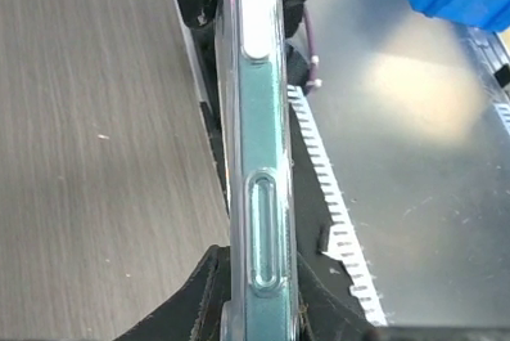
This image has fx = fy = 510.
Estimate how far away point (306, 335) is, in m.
0.083
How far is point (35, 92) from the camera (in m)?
0.413
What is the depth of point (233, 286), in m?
0.082
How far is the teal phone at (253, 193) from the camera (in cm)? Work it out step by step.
True span ≈ 1.0 cm
Edge pixels: (229, 194), (292, 193)
Span in the image = √((292 - 229)² + (194 - 193)²) = 63 px
Distance = focal length × true span / span in the image = 510 × 1.0 / 63 = 8.1 cm
